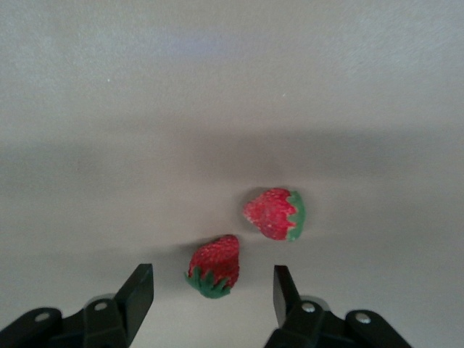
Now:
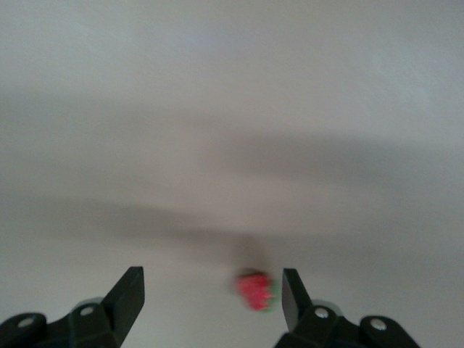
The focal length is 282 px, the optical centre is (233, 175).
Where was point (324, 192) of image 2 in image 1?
[339, 55]
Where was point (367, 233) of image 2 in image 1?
[409, 108]
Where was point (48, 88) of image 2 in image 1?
out of view
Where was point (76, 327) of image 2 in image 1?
on the gripper
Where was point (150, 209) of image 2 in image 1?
[100, 129]
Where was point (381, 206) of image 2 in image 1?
[423, 64]
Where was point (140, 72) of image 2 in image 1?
out of view
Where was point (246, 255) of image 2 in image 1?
[247, 174]
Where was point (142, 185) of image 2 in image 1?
[80, 92]
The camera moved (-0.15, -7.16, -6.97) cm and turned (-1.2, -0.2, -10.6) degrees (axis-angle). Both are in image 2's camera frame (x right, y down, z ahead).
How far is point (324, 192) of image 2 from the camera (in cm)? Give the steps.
Match in image 1: (339, 55)
Lens distortion: small
With the camera's turn undone = (339, 55) rotated by (1.2, 0.2, 10.6) degrees = (362, 70)
Shift in y = 70 - 192 = -122 px
Pixels from centre = 70 - 175 = -105 px
Depth = (focal length * move down - pixels from centre * move ahead) / shift = (282 * (-7.16) - (-105) * (-6.97)) / (-122) = (-2019.12 - 731.85) / (-122) = -2750.97 / (-122) = 22.5 cm
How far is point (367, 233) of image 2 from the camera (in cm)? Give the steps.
Match in image 1: (409, 108)
Lens distortion: small
With the camera's turn undone = (409, 108) rotated by (1.2, 0.2, 10.6) degrees = (421, 136)
Shift in y = 136 - 233 = -97 px
Pixels from centre = 136 - 175 = -39 px
Depth = (focal length * move down - pixels from centre * move ahead) / shift = (282 * (-7.16) - (-39) * (-6.97)) / (-97) = (-2019.12 - 271.83) / (-97) = -2290.95 / (-97) = 23.6 cm
